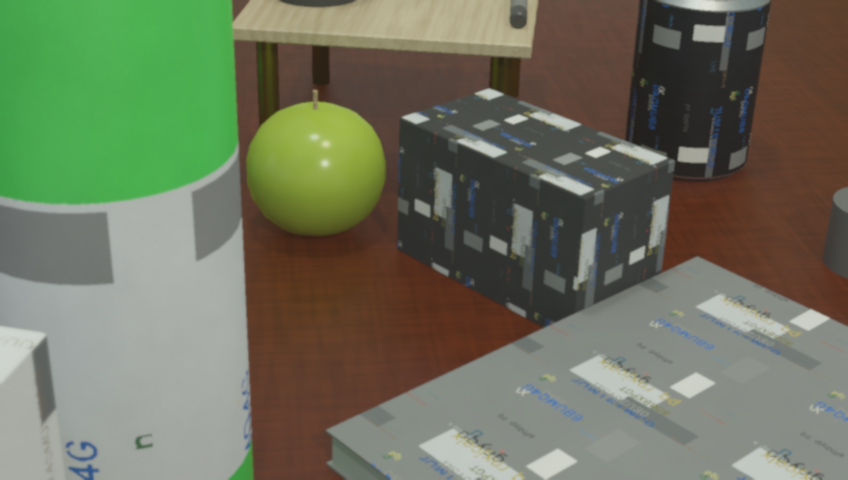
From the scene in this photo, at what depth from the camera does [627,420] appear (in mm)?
522

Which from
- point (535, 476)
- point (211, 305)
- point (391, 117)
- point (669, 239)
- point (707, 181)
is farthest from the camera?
point (391, 117)

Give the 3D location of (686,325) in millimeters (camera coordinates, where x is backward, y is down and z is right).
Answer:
(-589, 39, 119)

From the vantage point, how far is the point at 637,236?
0.61 metres

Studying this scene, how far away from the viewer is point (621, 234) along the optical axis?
23.62 inches

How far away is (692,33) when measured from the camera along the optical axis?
723 millimetres

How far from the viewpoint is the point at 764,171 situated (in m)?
0.78

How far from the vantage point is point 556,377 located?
548 mm

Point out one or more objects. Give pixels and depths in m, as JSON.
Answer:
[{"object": "box", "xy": [529, 204], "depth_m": 0.597}]

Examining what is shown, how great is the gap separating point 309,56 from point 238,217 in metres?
0.54

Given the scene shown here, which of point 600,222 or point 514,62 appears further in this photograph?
point 514,62

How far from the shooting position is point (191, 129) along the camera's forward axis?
14.95 inches

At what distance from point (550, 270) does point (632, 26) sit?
0.47 m

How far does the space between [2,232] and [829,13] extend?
845mm

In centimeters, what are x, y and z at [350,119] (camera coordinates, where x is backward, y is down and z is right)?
(-67.2, -6.2, -3.8)

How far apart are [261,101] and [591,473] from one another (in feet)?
1.09

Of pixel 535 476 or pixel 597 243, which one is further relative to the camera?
pixel 597 243

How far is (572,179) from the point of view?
58.6 cm
